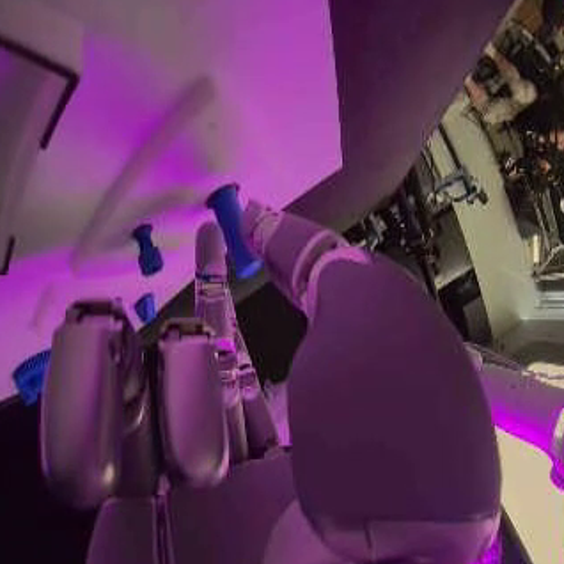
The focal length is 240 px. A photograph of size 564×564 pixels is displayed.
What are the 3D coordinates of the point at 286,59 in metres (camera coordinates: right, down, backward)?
(0.001, -0.077, -0.087)

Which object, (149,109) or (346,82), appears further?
(346,82)

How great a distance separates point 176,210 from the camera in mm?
130

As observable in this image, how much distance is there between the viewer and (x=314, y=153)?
17.5 centimetres

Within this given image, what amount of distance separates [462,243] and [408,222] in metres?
1.173

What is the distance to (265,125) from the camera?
11.9 cm

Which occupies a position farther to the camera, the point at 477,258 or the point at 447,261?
the point at 477,258

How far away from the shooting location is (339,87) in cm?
12.1

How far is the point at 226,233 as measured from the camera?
0.134 m

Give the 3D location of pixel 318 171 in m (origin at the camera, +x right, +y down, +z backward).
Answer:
(0.033, -0.082, -0.211)

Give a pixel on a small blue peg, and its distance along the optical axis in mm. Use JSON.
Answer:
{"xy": [231, 231], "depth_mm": 133}

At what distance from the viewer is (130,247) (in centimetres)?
12.7

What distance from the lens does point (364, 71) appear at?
0.117 metres

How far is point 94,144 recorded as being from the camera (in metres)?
0.067

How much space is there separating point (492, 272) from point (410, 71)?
316.6 centimetres

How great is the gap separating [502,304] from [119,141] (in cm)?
342.9

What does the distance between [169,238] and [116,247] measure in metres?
0.038

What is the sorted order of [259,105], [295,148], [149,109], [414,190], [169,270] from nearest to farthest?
1. [149,109]
2. [259,105]
3. [295,148]
4. [169,270]
5. [414,190]
